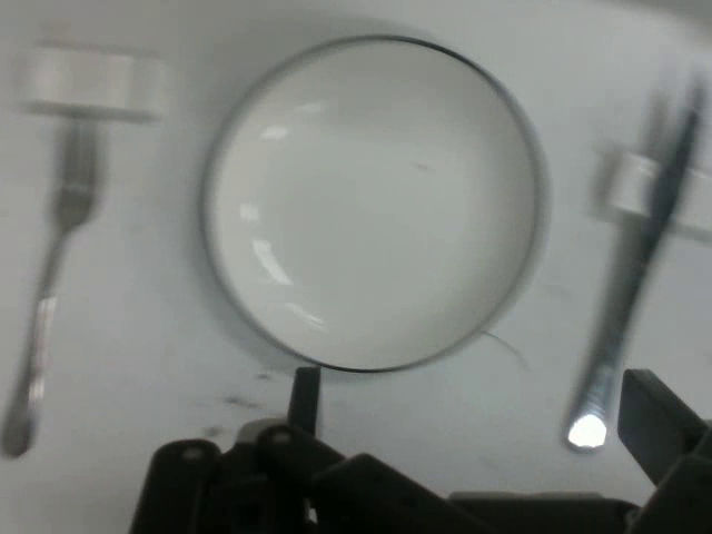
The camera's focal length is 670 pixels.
Query: Along the viewing direction, how far away is the fork at 50,300? A rough figure will do.
Result: 41 cm
Query: Give me the direct distance from the point at 482,50 to the knife at 633,277. A rough figure will do.
Result: 16 cm
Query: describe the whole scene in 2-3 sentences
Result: The wrist camera looks down at a pale, slightly marked tabletop with tableware set out on it. Small white blocks sit under the ends of the cutlery, and the dark gripper fingers show along the bottom. The image is a bit blurry, with some light reflecting off the shiny surfaces.
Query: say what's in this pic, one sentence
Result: A place setting seen from above, laid out on a white surface with a black gripper at the bottom edge.
Query: The point at 98,388: more than 100 cm from the lens or not? (Y/N)
Result: N
Query: Estimate how far from the lens the plate at 373,200 is. A rough figure will do.
Result: 40 cm
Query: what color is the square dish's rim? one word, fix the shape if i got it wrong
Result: Round
